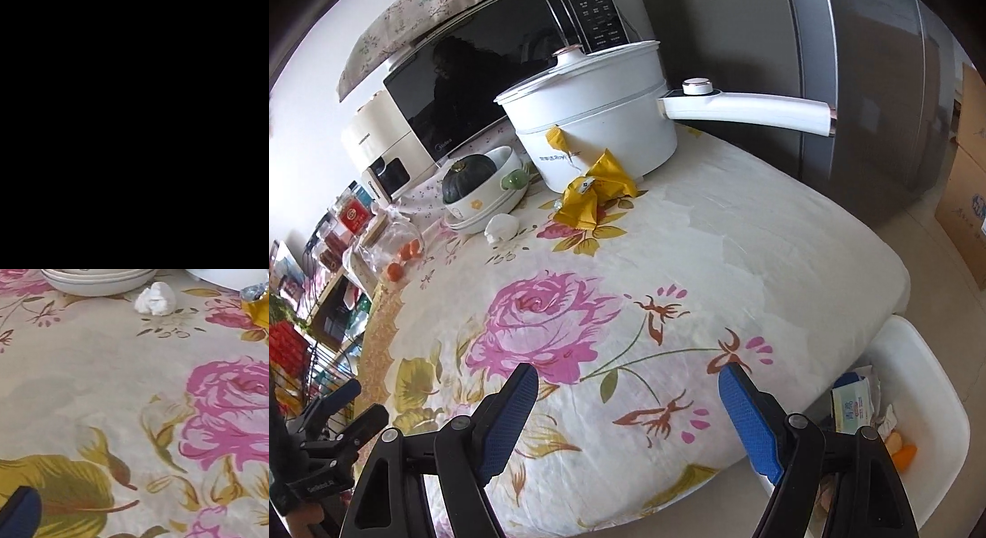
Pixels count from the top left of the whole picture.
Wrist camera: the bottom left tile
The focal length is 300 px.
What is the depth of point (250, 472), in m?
0.22
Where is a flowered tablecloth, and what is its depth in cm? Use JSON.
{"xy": [92, 410], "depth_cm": 24.8}
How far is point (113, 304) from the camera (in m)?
0.35
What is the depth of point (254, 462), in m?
0.23
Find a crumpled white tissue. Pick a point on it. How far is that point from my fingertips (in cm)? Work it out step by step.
Where the fingertips would meet: at (165, 482), depth ≈ 13.1 cm
Crumpled white tissue: at (155, 298), depth ≈ 30.6 cm
Ahead = object depth − fingertip depth = 30.6 − 13.1 = 17.5 cm
Right of the fingertips ≈ -1.1 cm
Down from the fingertips ≈ -14.8 cm
Distance = √(ahead² + right² + down²) = √(17.5² + (-1.1)² + (-14.8)²) = 22.9 cm
